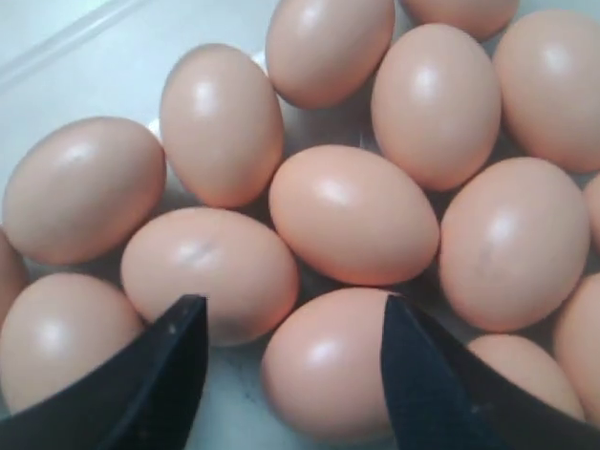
1. In three-dimensional space, how far apart are the point at x=232, y=77 and the point at x=229, y=396?
4.3 inches
2. What is the Euclidean distance between the point at x=276, y=73 and the point at x=465, y=150?
2.6 inches
3. distance from the point at x=558, y=170 to the point at x=10, y=218?
6.5 inches
4. What depth does the camera see the point at x=276, y=73 at?
6.0 inches
5. How far into the scene is the point at x=465, y=150, counting from the camera?
5.7 inches
6. What's the depth to the point at x=232, y=77?
5.7 inches
7. Given the point at x=558, y=170 and the point at x=229, y=396, return the one closer to the camera.
the point at x=558, y=170
